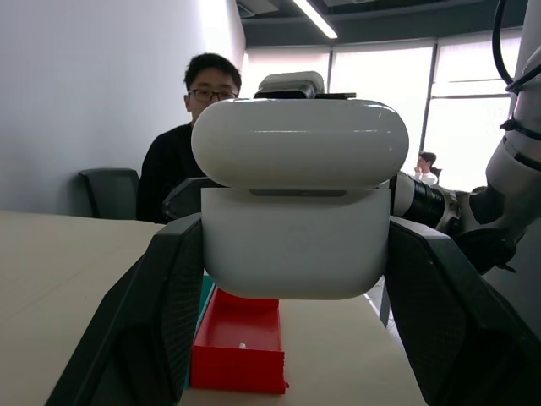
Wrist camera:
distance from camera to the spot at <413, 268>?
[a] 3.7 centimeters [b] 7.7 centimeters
[b]
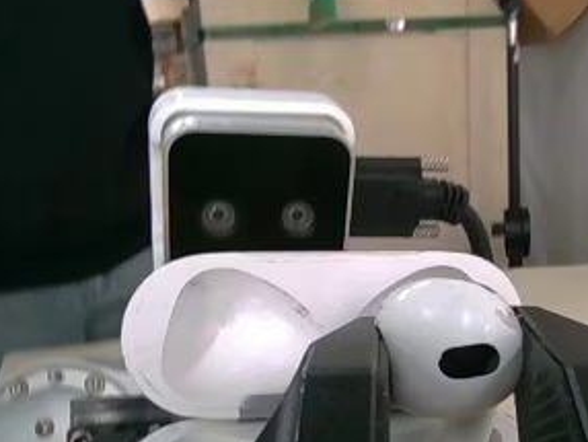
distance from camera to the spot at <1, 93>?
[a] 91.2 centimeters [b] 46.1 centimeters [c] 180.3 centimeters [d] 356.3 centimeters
[a]
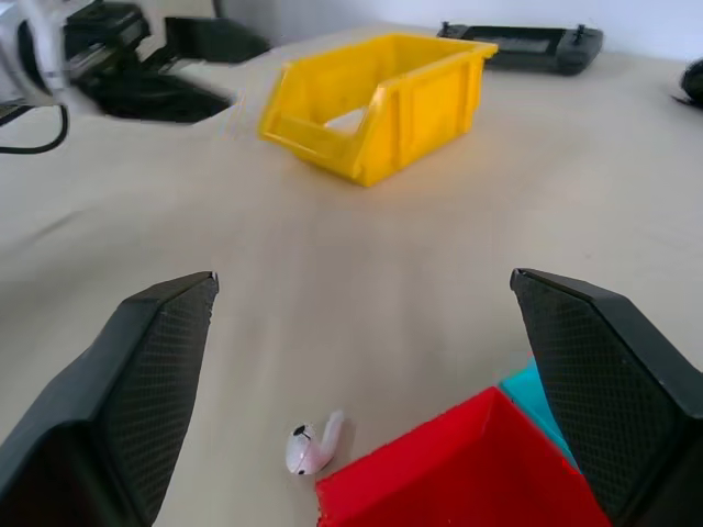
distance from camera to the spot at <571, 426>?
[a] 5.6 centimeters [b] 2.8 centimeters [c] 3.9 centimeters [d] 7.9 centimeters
[d]
